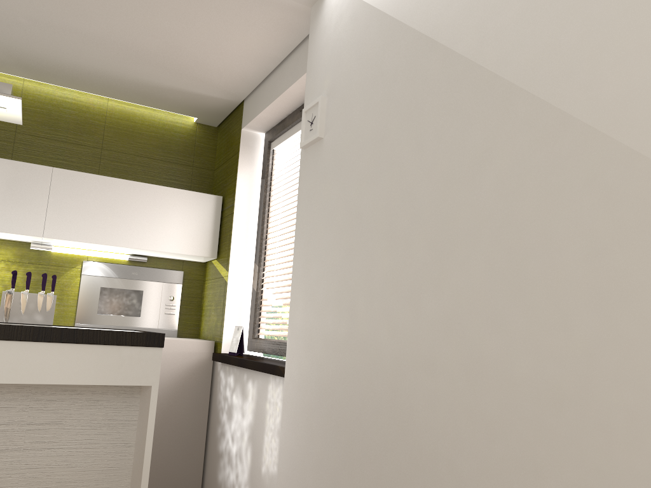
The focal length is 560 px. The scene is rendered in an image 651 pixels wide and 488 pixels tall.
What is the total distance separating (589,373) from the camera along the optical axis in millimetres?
1099

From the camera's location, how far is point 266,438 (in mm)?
2722

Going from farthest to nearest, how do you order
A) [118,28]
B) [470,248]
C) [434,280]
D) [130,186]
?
[130,186] > [118,28] > [434,280] > [470,248]

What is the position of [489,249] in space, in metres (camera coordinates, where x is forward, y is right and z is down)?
(1.38, 0.40, 0.01)

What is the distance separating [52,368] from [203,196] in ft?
6.56

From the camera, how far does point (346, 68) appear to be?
2221 millimetres

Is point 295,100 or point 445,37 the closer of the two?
point 445,37

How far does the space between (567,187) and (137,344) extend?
158 centimetres

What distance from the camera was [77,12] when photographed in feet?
9.17

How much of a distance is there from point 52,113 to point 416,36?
2.86m

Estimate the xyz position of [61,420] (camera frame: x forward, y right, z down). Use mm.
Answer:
(2133, -997, 667)

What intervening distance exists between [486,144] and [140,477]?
1.69 meters

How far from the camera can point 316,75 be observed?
247cm

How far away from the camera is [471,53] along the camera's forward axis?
5.07ft

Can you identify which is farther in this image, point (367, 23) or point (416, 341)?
point (367, 23)

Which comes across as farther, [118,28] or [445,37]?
[118,28]

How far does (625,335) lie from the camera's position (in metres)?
1.04

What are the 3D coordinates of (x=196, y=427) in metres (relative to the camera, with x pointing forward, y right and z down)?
(3.48, -0.80, 1.13)

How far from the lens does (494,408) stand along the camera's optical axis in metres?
1.30

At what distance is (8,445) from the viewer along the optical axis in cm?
205

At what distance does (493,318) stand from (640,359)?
1.22 ft

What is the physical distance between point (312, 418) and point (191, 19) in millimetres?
1992

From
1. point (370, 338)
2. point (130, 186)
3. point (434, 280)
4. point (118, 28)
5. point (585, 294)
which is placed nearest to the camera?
point (585, 294)
